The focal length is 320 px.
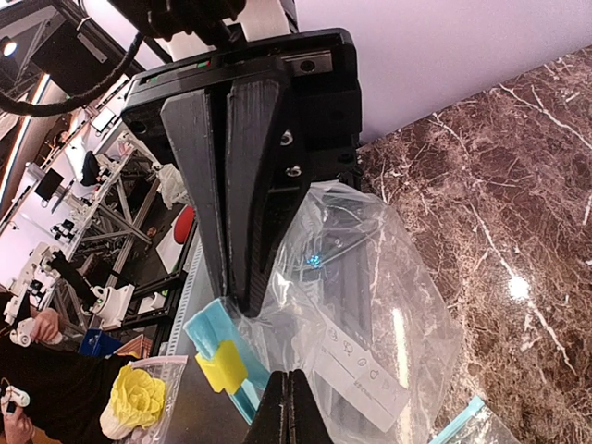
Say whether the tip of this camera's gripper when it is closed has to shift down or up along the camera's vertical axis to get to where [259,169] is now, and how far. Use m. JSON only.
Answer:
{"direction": "up", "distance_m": 0.068}

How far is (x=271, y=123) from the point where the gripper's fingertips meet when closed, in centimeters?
8.4

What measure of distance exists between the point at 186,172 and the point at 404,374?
0.356 meters

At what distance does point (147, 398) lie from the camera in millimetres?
558

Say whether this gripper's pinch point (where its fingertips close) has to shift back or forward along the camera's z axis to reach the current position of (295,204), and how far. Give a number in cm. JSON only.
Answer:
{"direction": "forward", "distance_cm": 4.2}

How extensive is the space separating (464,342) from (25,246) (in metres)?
4.014

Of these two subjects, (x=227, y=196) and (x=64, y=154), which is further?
(x=64, y=154)

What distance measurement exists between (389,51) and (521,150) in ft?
1.009

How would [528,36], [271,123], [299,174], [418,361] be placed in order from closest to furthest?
1. [271,123]
2. [299,174]
3. [418,361]
4. [528,36]

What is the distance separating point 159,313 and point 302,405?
772mm

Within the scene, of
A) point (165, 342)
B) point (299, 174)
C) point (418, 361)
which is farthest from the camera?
point (165, 342)

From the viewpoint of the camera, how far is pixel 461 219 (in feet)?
1.353

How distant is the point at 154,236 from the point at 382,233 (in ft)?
11.163

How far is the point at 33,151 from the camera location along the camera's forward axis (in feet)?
10.846

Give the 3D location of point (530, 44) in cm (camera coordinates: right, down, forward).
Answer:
(49.7, -36.3, 44.3)

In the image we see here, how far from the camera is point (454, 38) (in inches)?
19.11

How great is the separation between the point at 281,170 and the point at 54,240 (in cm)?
395.0

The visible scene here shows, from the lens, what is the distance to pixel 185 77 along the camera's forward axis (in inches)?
4.45

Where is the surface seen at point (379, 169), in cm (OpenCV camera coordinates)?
(17.8, -10.2, 58.9)

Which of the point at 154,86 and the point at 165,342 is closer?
the point at 154,86

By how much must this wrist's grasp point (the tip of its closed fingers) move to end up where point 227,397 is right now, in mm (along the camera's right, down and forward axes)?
(-103, 244, 383)

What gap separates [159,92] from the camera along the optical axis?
4.40 inches

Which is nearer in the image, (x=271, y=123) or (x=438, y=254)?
(x=271, y=123)

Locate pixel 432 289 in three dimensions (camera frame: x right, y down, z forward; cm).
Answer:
(19.2, 8.8, 38.3)

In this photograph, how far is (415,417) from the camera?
295mm

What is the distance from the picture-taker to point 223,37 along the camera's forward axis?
10.3 cm

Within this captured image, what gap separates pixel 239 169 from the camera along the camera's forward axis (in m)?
0.098
